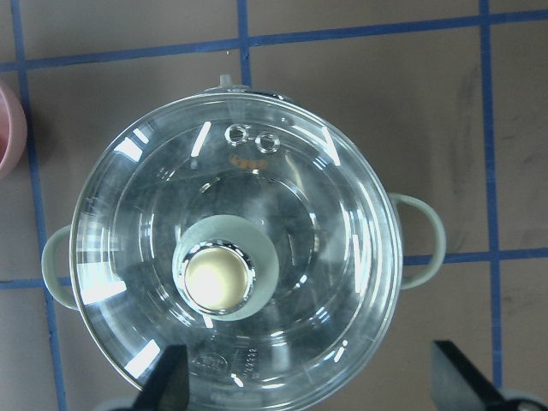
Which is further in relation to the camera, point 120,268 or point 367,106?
point 367,106

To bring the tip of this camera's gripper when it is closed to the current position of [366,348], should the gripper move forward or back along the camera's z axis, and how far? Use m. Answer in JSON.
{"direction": "forward", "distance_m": 0.126}

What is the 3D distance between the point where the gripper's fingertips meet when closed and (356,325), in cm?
15.0

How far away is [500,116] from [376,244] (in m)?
0.22

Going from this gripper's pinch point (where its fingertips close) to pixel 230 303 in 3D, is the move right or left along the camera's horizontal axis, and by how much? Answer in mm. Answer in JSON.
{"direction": "left", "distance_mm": 39}

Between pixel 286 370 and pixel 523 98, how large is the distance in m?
0.35

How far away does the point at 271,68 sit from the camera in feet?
1.35

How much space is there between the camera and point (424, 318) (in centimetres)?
41.9

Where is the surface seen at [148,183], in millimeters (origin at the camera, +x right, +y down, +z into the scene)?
(-109, -16, 329)

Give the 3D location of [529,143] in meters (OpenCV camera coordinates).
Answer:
(0.254, -0.060, 0.400)

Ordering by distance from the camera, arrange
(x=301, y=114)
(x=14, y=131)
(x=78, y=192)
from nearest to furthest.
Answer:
1. (x=301, y=114)
2. (x=14, y=131)
3. (x=78, y=192)

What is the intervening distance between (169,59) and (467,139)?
1.048ft

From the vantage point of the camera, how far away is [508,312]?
413mm

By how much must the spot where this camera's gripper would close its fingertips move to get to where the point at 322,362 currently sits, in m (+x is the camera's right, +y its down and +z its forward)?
(0.022, 0.062, 0.142)

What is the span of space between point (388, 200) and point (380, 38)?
205 millimetres

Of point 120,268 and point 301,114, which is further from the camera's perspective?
point 120,268

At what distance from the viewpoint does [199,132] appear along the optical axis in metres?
0.32

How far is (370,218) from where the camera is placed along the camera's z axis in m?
0.30

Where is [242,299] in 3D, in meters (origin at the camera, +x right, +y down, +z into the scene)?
(-0.021, 0.056, 0.229)

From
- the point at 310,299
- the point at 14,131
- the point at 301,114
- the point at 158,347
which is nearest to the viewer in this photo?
the point at 301,114

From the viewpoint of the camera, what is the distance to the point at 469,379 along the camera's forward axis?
0.12 meters

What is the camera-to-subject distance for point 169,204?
357 millimetres

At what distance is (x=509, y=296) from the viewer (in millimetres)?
412

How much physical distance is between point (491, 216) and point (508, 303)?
3.71 inches

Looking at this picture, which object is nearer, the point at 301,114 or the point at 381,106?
the point at 301,114

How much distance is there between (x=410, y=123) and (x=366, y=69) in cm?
7.1

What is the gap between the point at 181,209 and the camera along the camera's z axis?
1.198 feet
